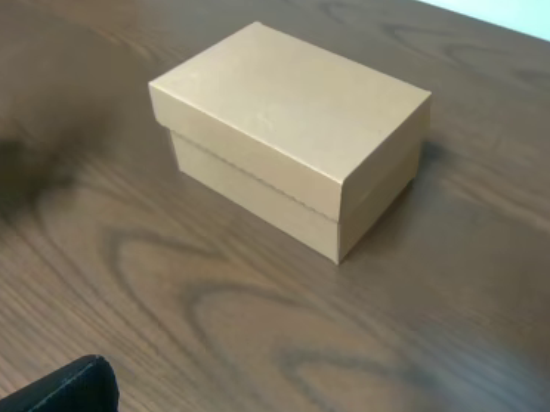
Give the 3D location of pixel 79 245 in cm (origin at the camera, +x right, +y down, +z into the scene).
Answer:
(-16.7, 3.5, 44.1)

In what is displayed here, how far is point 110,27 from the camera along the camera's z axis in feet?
2.304

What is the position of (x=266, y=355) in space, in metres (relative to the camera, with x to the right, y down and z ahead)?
(-0.005, 0.111, 0.357)

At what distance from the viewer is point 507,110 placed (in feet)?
1.731

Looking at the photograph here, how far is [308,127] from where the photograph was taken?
0.365 m

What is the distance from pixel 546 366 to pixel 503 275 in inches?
3.24

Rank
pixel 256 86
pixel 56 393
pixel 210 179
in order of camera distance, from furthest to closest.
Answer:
pixel 210 179
pixel 256 86
pixel 56 393

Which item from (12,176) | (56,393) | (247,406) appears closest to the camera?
(56,393)

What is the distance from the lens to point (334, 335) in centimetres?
36.1

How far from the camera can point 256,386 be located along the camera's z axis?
341 millimetres

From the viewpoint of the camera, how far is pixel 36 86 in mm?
612

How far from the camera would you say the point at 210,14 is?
715 millimetres

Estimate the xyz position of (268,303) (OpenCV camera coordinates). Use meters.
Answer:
(-0.004, 0.078, 0.386)

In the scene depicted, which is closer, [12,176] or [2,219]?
[2,219]

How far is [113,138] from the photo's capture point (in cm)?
53.6

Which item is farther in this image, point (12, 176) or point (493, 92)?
point (493, 92)

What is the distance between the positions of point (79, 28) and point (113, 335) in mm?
492

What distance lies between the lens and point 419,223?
426mm

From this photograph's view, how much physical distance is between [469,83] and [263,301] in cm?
38.1

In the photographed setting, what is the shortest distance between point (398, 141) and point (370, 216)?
0.070 m

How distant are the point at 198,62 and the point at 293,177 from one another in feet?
0.488

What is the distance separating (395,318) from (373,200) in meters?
0.097

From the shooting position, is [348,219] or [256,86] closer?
[348,219]
